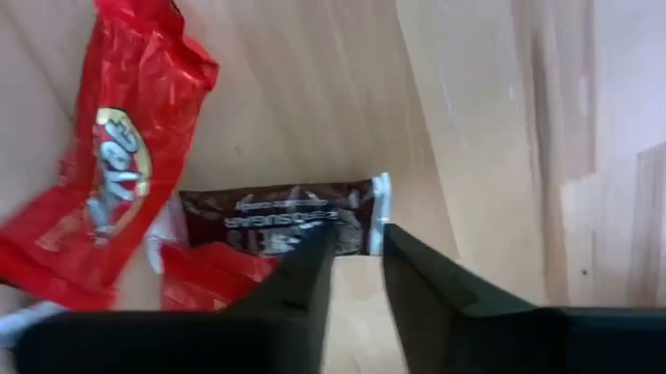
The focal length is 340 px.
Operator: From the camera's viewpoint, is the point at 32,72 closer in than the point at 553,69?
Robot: Yes
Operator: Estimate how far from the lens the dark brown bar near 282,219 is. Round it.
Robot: 9 cm
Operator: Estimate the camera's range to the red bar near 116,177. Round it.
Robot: 7 cm
